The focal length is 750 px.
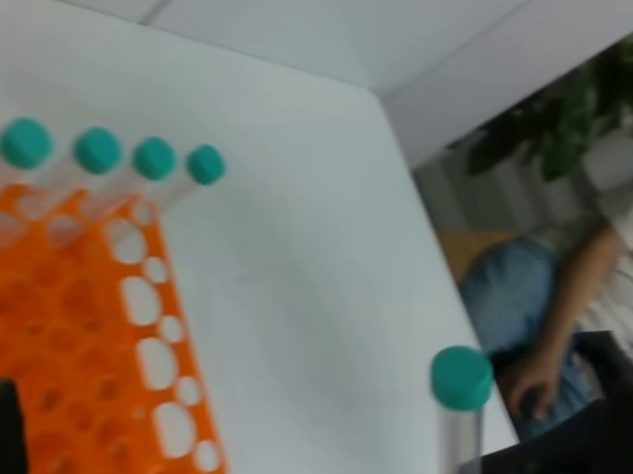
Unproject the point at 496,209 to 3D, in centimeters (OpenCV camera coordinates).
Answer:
(56.8, -8.6, 240.4)

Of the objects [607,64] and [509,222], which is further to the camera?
[509,222]

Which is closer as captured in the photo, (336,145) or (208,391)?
(208,391)

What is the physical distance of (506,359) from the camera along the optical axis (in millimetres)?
1313

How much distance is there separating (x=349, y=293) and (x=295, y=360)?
0.11 meters

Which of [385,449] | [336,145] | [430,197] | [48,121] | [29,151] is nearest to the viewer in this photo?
[29,151]

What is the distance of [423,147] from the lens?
1131 millimetres

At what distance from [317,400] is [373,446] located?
66mm

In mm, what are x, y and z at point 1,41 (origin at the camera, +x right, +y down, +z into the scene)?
(-198, -123, 472)

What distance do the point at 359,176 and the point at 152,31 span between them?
26.2cm

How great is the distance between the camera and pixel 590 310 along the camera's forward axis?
1403mm

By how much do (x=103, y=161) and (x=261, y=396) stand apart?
25.6cm

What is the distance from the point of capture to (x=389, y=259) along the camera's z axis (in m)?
0.74

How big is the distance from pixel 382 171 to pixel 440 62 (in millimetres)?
149

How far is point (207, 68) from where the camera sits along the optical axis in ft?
2.08

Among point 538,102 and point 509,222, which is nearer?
point 538,102

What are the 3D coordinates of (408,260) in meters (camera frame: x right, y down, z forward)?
(0.093, 0.024, 0.763)

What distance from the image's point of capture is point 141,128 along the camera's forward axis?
54.0cm

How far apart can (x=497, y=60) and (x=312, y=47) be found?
0.963ft

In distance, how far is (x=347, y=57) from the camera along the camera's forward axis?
757 mm

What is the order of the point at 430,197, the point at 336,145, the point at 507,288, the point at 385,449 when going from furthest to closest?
the point at 430,197 → the point at 507,288 → the point at 336,145 → the point at 385,449

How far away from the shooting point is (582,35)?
92.6cm

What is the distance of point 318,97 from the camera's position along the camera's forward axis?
0.77 m
